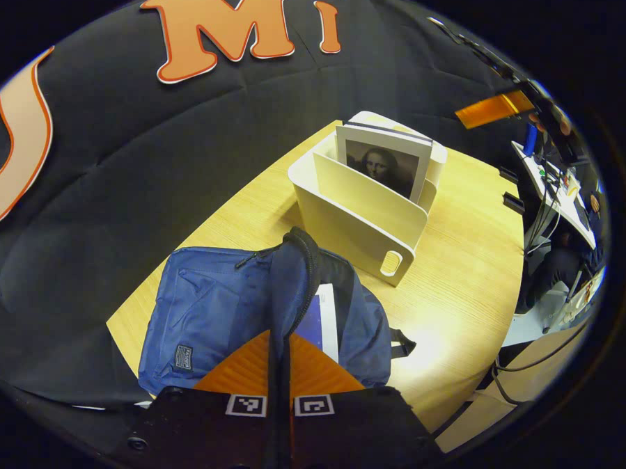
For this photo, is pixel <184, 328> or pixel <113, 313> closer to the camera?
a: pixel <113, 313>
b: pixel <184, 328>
b
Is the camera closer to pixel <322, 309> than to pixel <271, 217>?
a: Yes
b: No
a
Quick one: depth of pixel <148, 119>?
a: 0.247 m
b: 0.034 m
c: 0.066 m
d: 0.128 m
a
